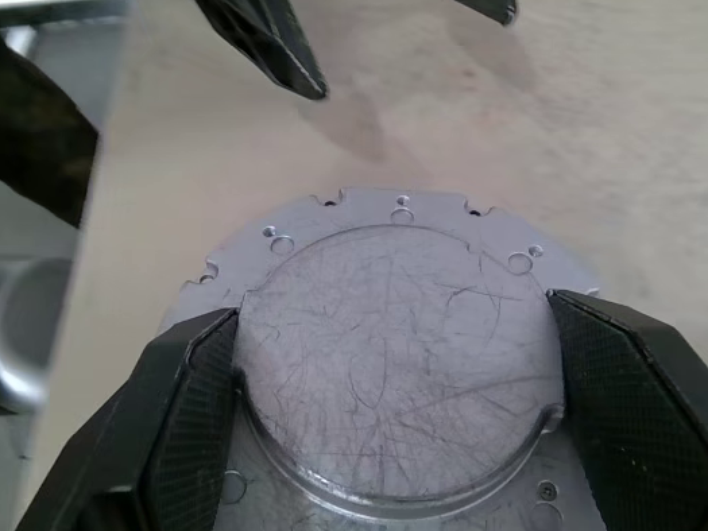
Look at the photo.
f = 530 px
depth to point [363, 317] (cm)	9.9
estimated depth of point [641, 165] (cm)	18.0
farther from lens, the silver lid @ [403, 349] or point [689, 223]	point [689, 223]
